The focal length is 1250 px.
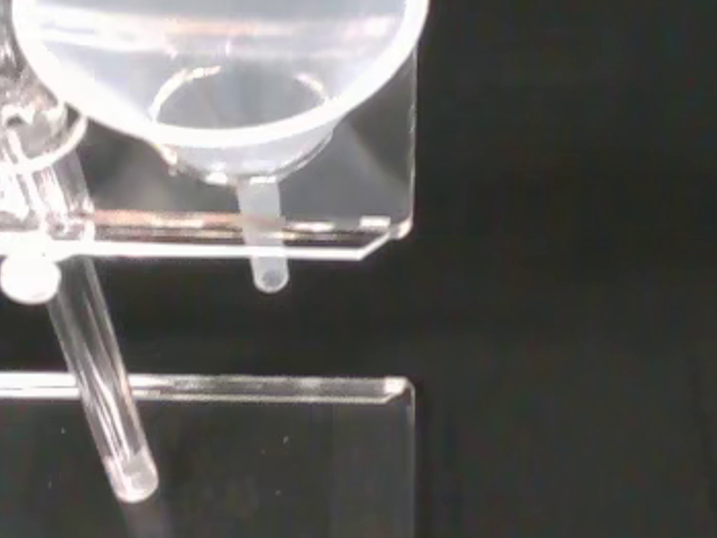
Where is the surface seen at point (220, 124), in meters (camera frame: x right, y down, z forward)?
(-0.033, -0.035, 0.305)

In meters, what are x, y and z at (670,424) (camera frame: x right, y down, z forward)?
(0.119, 0.059, 0.472)

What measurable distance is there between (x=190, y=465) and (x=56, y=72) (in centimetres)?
22.6

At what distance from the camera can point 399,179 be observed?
11.60 inches

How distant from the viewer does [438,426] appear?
0.474 metres

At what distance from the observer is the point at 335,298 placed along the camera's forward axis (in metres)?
0.516

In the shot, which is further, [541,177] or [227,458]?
[541,177]

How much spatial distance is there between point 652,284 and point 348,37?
0.260 metres

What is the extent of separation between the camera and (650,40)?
62.3cm

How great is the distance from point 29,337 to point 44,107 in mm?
215

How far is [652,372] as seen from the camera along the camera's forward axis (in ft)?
1.601

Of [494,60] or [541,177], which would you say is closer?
[541,177]

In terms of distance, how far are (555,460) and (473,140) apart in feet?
0.575

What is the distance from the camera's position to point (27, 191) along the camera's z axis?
0.987 ft

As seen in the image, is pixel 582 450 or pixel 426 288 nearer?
pixel 582 450

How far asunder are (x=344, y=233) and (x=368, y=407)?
0.199m

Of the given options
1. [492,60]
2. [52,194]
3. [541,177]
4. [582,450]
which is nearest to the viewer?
[52,194]

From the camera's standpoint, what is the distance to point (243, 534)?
0.444 meters

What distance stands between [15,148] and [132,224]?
36 mm

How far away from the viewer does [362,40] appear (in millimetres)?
293

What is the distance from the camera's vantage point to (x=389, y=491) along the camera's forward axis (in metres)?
0.454

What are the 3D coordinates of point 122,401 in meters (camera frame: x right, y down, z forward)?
(-0.076, 0.043, 0.407)

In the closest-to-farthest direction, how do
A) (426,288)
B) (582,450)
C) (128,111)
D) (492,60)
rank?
(128,111), (582,450), (426,288), (492,60)
